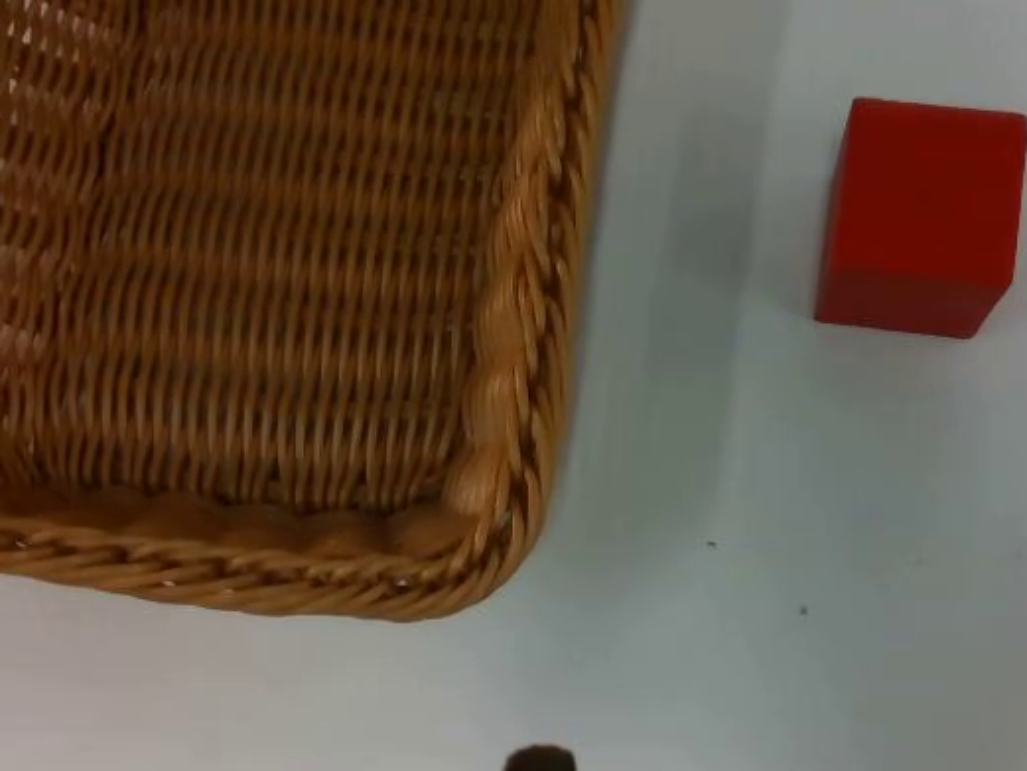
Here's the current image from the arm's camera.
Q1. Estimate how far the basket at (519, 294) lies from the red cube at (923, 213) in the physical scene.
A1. 0.113 meters

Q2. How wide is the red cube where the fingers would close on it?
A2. 0.050 meters

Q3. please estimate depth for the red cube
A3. 0.333 meters

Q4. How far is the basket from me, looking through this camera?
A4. 0.325 meters

